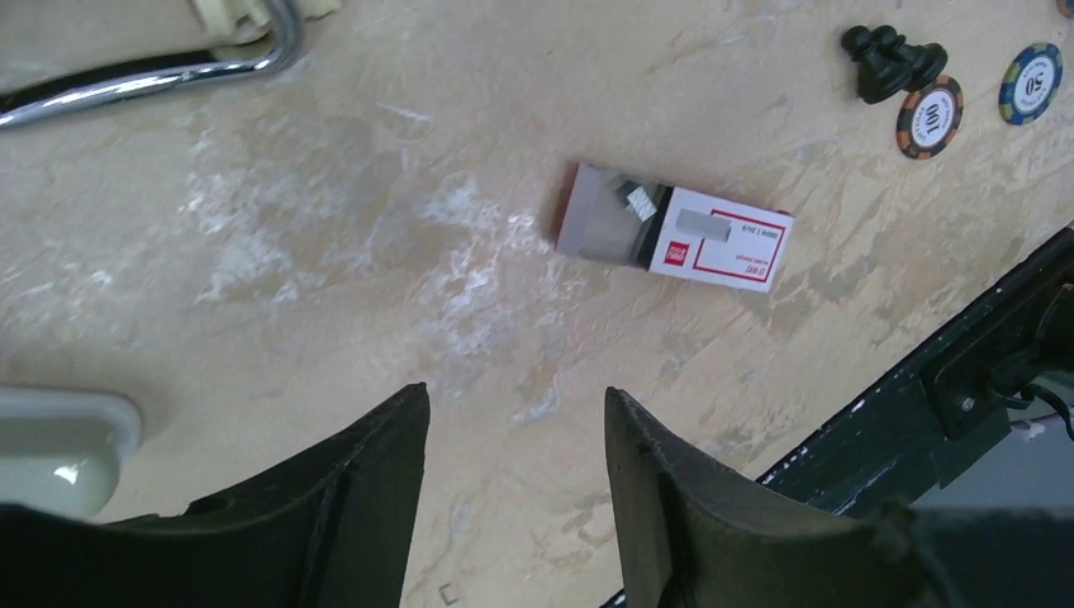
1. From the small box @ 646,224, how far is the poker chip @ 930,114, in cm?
16.2 cm.
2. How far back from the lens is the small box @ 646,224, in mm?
233 mm.
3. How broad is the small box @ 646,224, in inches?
1.4 in.
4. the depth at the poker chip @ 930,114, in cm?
26.6 cm.
